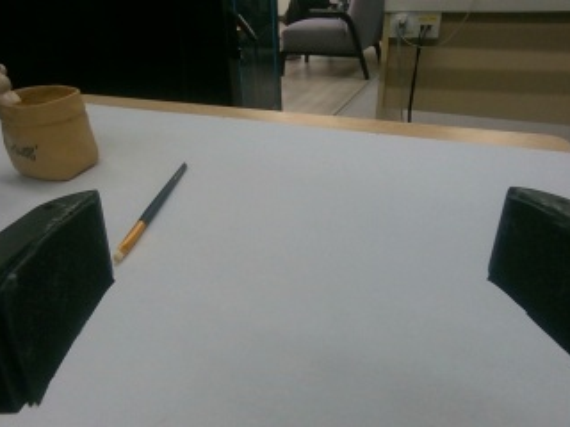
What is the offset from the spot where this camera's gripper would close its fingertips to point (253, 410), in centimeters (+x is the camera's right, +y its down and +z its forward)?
(-1.9, 8.2, 6.0)

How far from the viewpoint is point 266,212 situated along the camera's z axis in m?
0.312

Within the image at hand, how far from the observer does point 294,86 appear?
3231mm

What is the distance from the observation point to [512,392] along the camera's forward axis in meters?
0.174

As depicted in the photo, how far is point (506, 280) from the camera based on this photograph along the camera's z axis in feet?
0.292

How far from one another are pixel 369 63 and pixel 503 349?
3.812m

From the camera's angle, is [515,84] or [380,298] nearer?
[380,298]

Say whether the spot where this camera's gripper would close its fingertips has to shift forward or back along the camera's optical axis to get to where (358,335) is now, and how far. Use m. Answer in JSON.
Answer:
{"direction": "forward", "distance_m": 0.093}

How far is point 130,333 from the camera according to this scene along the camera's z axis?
0.697 ft

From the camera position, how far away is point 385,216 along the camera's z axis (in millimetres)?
299

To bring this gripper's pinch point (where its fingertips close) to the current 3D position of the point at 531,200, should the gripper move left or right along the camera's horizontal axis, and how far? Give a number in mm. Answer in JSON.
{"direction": "right", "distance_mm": 46}

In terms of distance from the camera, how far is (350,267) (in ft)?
0.823

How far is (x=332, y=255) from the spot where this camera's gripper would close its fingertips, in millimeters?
153

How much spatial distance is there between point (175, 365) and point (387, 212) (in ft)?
0.624

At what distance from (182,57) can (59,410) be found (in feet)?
4.855

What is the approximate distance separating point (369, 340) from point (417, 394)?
3.4 centimetres

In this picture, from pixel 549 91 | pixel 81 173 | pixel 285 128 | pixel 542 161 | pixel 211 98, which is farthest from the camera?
pixel 211 98

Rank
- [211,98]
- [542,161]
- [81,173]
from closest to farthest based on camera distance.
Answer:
[542,161]
[81,173]
[211,98]

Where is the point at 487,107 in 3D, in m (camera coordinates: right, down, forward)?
(0.745, -0.392, 1.447)

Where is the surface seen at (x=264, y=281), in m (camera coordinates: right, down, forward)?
(-0.013, 0.043, 0.244)

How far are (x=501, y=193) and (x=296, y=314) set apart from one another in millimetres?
208

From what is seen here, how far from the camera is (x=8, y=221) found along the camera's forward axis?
316 millimetres

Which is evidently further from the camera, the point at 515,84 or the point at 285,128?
the point at 515,84

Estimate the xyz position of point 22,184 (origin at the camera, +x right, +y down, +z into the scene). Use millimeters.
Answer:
(-261, -29, 373)

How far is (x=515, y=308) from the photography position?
0.214 m

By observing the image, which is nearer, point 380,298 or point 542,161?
point 380,298

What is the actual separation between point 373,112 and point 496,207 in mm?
2400
